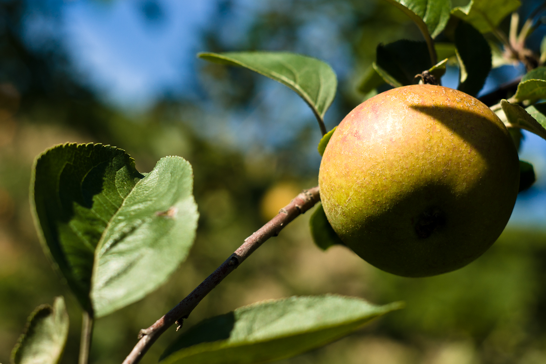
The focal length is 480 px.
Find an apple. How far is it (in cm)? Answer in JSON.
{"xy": [420, 179], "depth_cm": 16.2}
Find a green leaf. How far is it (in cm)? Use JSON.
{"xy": [111, 222], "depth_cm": 15.6}
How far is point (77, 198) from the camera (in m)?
0.155
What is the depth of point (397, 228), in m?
0.172
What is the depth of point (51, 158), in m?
0.152
